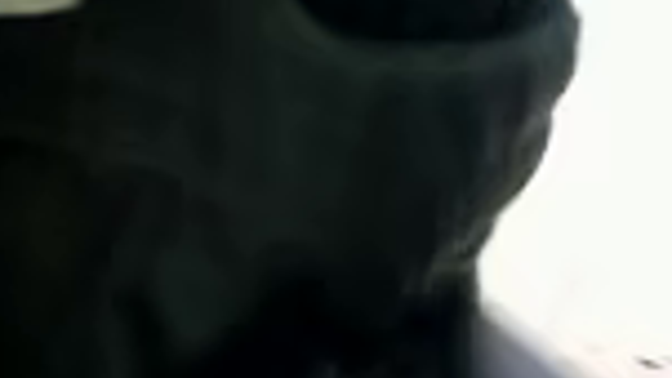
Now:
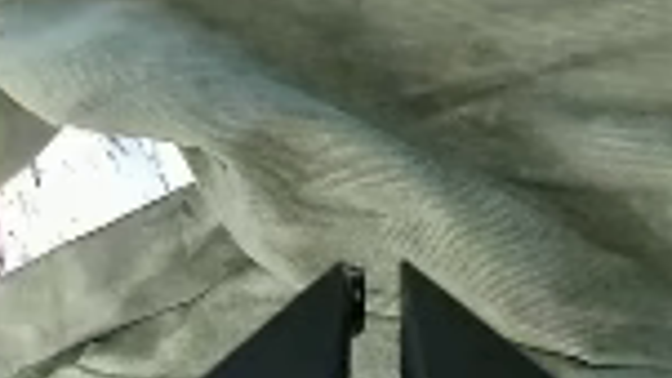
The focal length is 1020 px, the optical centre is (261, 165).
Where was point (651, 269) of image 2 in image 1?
out of view
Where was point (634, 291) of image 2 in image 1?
out of view
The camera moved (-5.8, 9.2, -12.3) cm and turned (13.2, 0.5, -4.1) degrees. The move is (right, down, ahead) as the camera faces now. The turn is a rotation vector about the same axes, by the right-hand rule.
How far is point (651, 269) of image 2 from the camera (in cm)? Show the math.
Match in image 1: out of view, so can't triangulate
Depth ≈ 26.4 cm
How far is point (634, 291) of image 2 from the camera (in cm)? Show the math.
Match in image 1: out of view, so can't triangulate
Depth ≈ 26.4 cm
